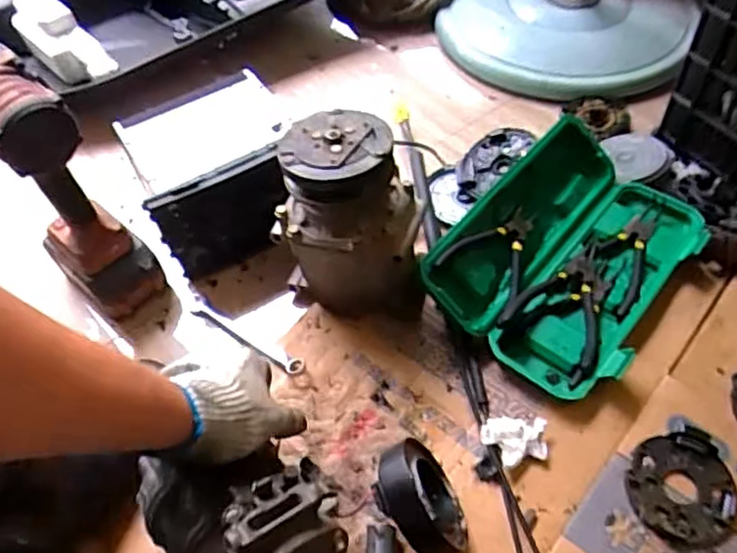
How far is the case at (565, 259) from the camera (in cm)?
65.9
